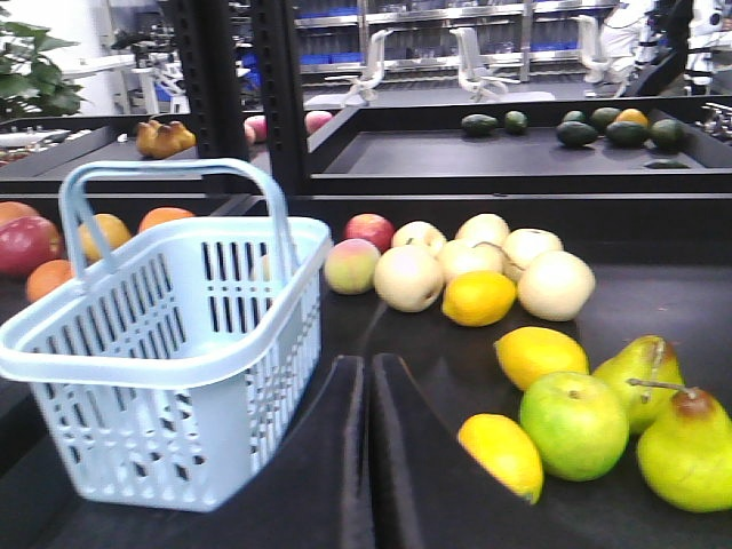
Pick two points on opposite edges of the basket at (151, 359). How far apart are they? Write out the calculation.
Physical span ≈ 28.6 cm
Edge pixels: (92, 499), (237, 161)
Apparent span = √((237 - 92)² + (499 - 161)²) = 368 px
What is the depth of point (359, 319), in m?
0.705
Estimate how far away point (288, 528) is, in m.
0.061
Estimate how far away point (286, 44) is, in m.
0.904
